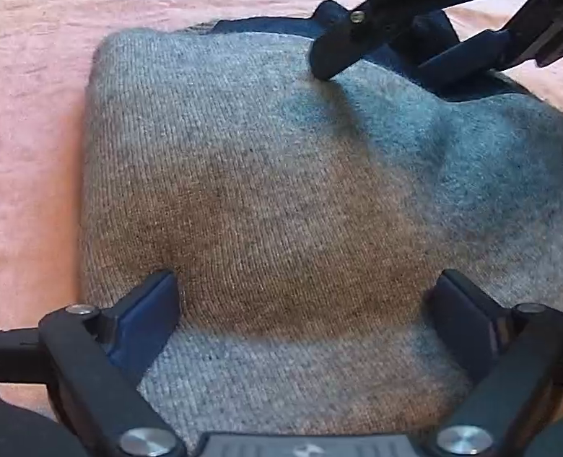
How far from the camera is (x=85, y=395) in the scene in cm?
7.4

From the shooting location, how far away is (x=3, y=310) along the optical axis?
17.2cm

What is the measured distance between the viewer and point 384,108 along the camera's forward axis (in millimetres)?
201

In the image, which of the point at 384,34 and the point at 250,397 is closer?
the point at 250,397

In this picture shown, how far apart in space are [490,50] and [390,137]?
7.9 centimetres

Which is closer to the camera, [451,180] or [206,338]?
[206,338]

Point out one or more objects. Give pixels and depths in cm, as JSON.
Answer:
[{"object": "gray sweater", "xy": [315, 179], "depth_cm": 16.8}]

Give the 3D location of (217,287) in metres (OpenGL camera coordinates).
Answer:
(-0.017, -0.016, -0.144)

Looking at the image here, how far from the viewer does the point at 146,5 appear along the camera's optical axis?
16.46 inches

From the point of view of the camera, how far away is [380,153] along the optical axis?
18.1 centimetres

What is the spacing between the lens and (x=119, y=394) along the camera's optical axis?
7.5 cm

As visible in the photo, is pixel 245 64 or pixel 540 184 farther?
pixel 245 64

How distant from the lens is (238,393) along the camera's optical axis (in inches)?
4.91

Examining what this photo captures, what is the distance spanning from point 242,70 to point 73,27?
0.801ft

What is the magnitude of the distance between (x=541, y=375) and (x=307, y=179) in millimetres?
105

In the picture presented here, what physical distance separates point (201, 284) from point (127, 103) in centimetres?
8.7

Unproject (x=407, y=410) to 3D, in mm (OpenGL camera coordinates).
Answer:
(29, -44, -122)

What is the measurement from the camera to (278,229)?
0.154 meters
